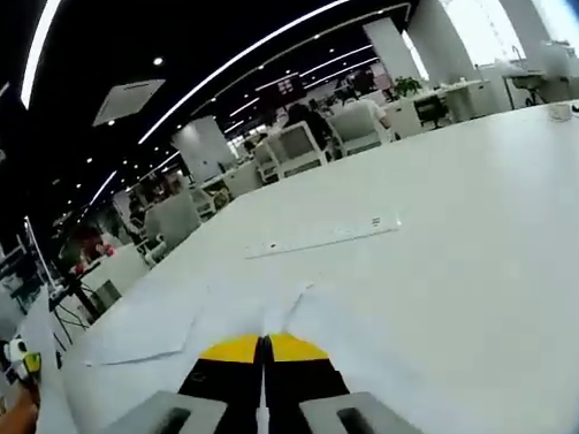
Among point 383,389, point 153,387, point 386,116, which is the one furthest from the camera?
point 386,116

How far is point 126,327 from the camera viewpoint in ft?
1.282

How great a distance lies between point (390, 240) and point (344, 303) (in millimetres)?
117

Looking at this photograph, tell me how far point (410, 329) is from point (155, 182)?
17.476 feet

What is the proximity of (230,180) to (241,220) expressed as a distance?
3079 millimetres

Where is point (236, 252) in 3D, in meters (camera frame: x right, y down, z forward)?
(-0.115, 0.078, 0.514)

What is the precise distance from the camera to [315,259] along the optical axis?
1.150ft

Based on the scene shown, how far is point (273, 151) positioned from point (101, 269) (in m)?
1.901

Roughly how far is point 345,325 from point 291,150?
2119 millimetres

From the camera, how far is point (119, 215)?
4871 millimetres

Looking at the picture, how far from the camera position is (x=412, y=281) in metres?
0.220

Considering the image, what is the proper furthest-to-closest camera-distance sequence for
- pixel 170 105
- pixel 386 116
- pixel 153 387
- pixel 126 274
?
pixel 170 105, pixel 386 116, pixel 126 274, pixel 153 387

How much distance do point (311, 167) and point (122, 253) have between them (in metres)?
1.908

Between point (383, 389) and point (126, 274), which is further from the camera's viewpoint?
point (126, 274)

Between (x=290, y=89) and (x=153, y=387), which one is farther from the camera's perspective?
(x=290, y=89)

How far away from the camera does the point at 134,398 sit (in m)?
0.194

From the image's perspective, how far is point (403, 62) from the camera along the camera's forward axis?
4090 millimetres

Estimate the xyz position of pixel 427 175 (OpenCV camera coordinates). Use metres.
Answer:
(0.280, -0.085, 0.427)

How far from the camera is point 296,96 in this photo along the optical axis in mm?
2774

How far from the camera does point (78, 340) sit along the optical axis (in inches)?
16.27

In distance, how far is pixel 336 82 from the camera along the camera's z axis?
5.804 m

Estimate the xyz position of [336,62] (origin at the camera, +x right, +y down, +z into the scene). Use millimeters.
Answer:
(1407, -4235, 5612)
